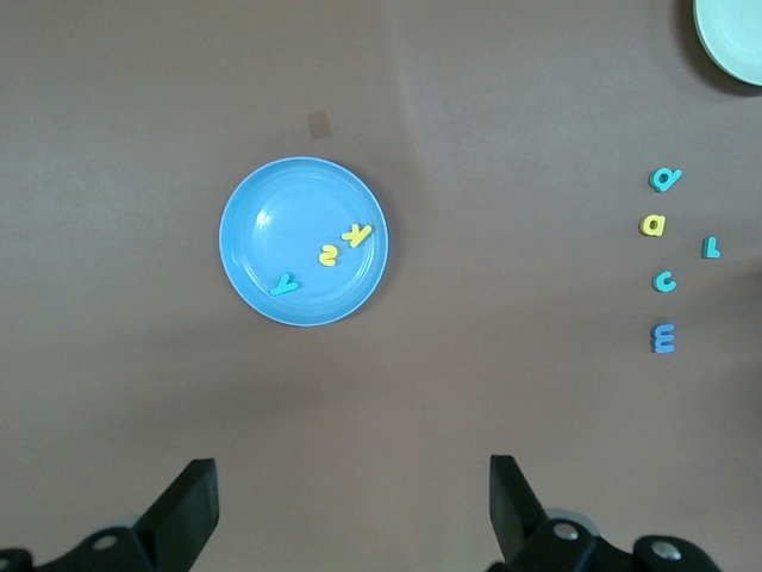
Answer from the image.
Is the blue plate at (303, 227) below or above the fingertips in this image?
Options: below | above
above
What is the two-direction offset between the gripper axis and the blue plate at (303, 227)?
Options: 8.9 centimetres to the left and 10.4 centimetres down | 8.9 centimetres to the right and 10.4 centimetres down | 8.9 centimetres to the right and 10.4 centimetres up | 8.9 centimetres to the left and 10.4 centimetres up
8.9 centimetres to the left and 10.4 centimetres up
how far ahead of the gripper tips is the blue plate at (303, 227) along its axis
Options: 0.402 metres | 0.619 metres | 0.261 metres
0.402 metres
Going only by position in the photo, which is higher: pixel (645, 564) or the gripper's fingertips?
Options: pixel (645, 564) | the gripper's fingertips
the gripper's fingertips
